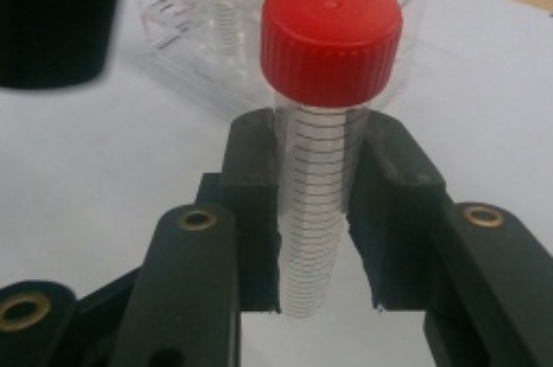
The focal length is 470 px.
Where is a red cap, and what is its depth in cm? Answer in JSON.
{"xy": [332, 18], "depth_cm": 6.1}
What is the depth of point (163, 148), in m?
0.262
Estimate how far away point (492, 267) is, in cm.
6.1
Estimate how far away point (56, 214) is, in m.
0.233
